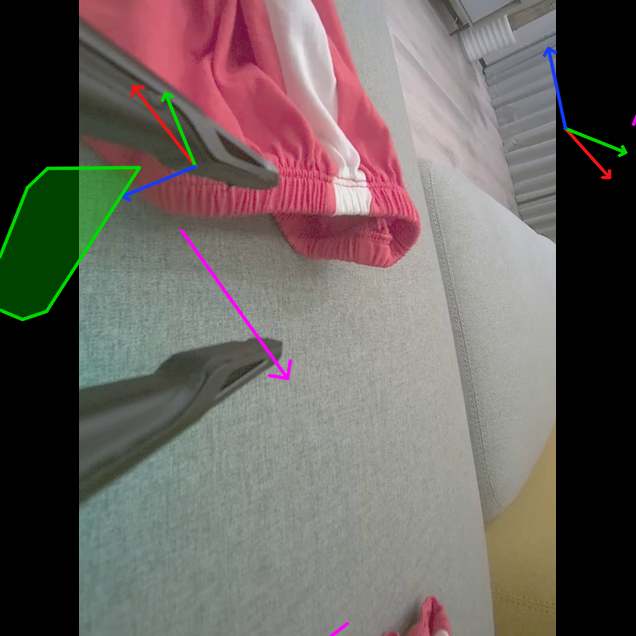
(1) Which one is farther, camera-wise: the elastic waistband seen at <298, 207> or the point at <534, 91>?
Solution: The point at <534, 91> is farther.
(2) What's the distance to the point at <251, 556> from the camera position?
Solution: 15.6 centimetres or so.
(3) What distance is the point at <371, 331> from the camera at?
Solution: I'd say 23.6 centimetres.
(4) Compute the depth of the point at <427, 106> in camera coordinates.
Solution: 170.0 centimetres.
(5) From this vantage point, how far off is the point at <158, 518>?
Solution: About 13.1 centimetres.
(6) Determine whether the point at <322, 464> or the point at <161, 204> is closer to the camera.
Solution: Closer: the point at <161, 204>
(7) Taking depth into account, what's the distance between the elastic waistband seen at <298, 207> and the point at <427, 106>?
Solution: 192.6 centimetres
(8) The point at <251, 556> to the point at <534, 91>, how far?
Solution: Roughly 416.0 centimetres.
